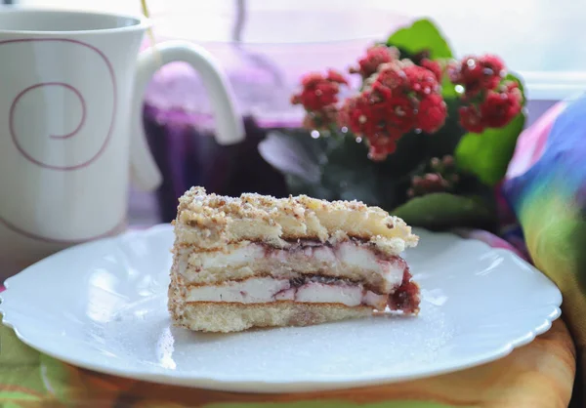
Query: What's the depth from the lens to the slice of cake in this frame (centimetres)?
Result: ~55.7 cm
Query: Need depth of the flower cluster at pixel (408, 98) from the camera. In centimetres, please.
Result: ~61.1 cm
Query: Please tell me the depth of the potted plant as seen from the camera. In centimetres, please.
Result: ~62.1 cm
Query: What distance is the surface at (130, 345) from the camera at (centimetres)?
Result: ~52.1 cm
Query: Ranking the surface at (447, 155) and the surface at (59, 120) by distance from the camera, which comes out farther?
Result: The surface at (447, 155)
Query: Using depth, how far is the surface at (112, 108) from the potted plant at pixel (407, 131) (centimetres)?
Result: ~15.1 cm
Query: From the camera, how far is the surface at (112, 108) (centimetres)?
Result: ~59.7 cm
